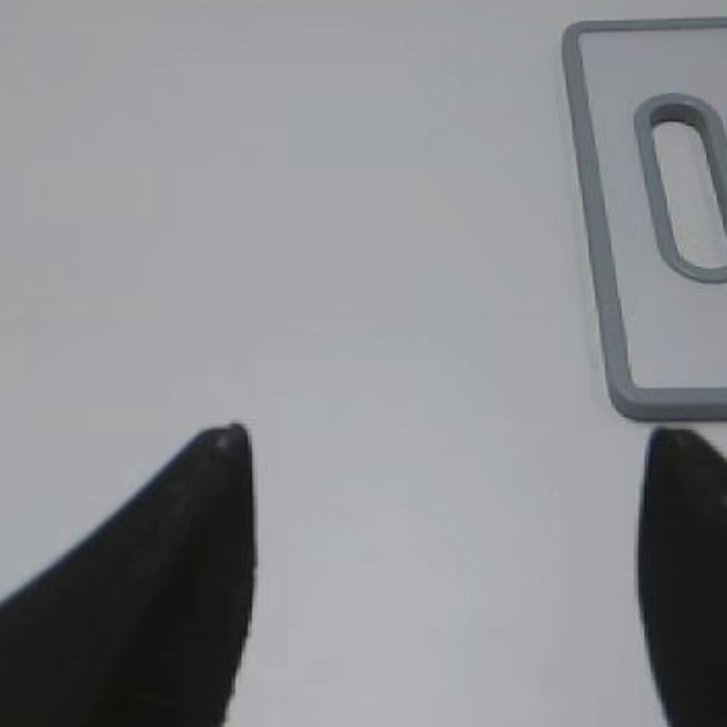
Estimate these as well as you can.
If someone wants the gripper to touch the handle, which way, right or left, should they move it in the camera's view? right
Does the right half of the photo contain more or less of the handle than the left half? more
